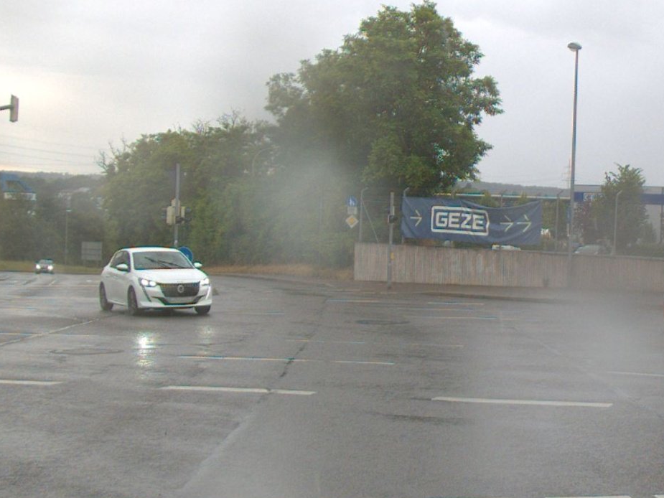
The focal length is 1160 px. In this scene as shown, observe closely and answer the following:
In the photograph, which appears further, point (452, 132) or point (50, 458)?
point (452, 132)

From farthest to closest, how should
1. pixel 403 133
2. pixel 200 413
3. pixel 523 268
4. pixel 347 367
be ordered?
pixel 403 133
pixel 523 268
pixel 347 367
pixel 200 413

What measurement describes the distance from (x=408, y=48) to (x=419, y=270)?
882 cm

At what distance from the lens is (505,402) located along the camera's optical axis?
1124cm

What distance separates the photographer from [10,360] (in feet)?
52.9

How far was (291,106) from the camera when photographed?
60.0 meters

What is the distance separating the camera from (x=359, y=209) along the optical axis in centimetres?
4768

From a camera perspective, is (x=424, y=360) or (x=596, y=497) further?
(x=424, y=360)

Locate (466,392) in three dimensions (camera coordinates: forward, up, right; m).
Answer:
(12.09, -1.43, 1.41)

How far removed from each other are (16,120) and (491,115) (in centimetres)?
1948

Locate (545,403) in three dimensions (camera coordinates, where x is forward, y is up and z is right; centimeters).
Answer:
(1125, -145, 209)

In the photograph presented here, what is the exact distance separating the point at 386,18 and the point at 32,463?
41421 mm

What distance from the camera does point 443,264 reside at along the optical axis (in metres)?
43.6

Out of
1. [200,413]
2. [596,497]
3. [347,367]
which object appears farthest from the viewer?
[347,367]

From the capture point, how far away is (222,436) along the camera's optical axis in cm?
942

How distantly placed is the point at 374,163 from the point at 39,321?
25.7 meters

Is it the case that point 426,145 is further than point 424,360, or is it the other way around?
point 426,145

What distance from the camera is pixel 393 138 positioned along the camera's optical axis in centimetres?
4822

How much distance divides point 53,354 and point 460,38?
1379 inches

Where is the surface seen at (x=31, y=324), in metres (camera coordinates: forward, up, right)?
(23.20, -1.39, -5.72)

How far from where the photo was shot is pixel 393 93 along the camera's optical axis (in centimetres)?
4753

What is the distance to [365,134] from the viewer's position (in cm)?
5039

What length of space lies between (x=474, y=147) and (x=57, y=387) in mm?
36727
